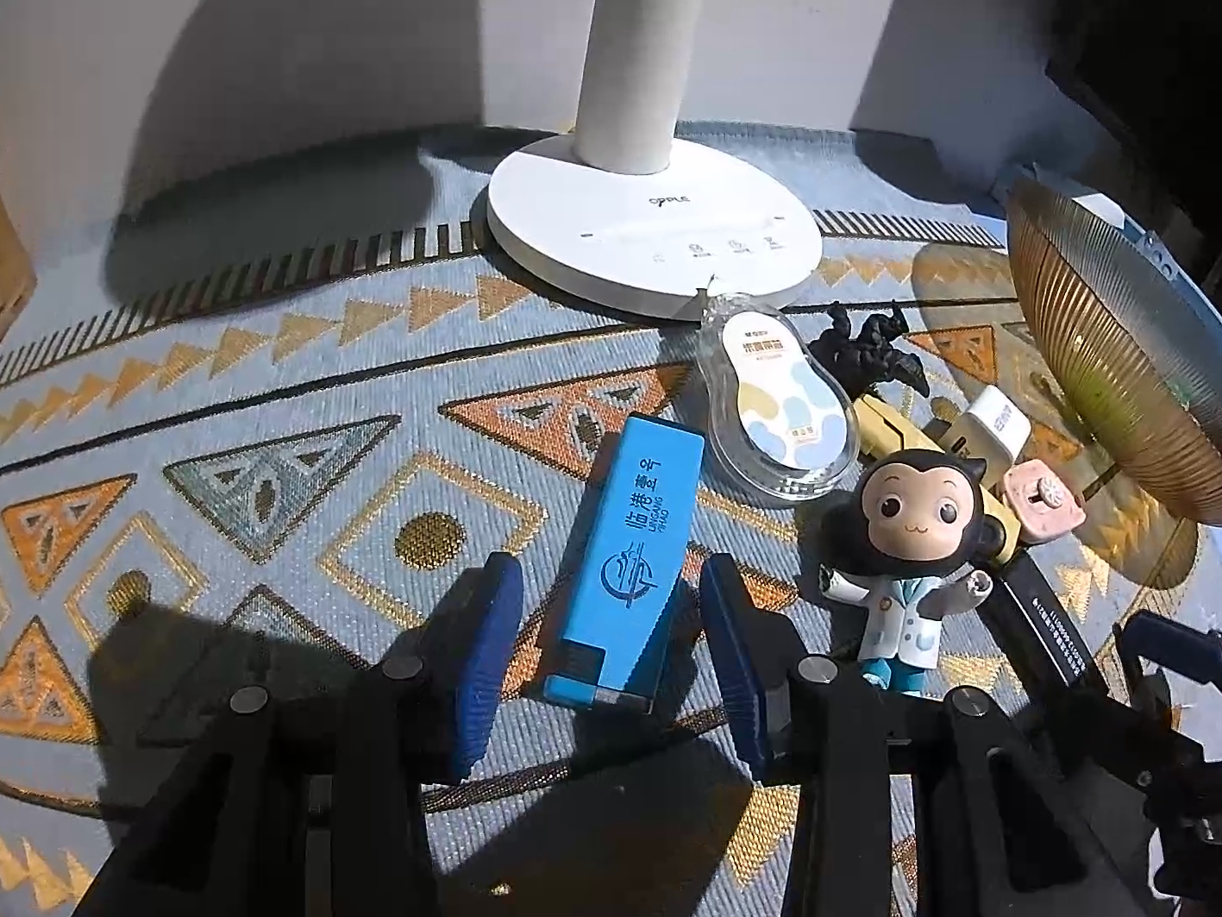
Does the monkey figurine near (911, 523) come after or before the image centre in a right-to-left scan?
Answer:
before
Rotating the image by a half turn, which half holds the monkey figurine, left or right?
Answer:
left
